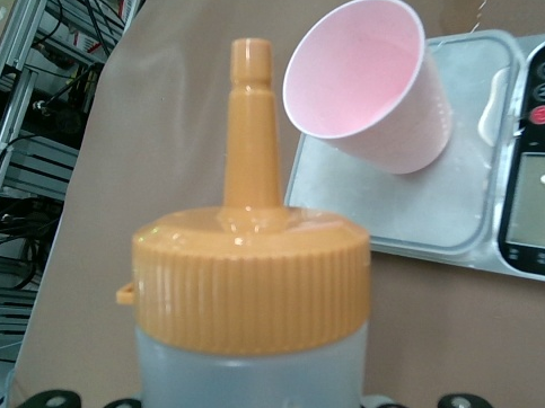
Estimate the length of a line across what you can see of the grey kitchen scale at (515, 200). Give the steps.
Real span ≈ 14.3 cm
Edges: (440, 260), (479, 31)
Span in pixels = √((479 - 440)² + (260 - 31)²) = 232 px
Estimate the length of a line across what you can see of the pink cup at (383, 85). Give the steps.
Real span ≈ 7.4 cm
Edges: (289, 117), (436, 68)
Span in pixels = √((436 - 289)² + (117 - 68)²) = 155 px
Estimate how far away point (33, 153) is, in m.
1.179
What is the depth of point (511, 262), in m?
0.240
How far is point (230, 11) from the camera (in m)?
0.492
